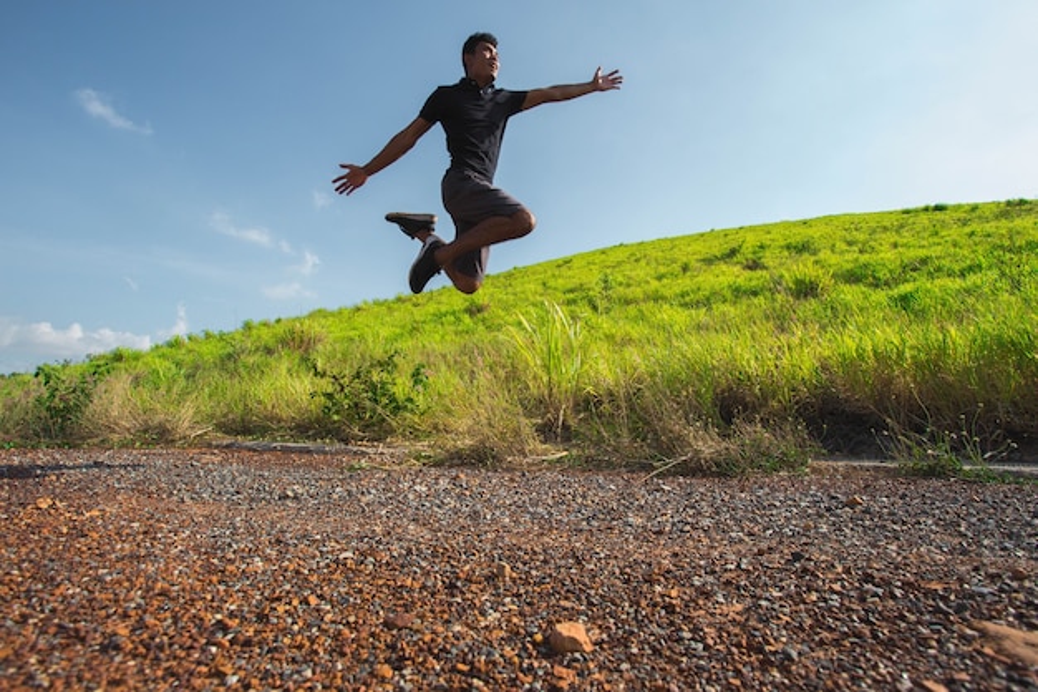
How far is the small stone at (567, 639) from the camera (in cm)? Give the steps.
Endpoints: (547, 638), (590, 638)
Real size ≈ 11.2 cm
Apparent size = 590 - 547 = 43 px
Focal length ≈ 640 px
Distance from the camera = focal length * real size / apparent size = 640 * 11.2 / 43 = 166.7 cm
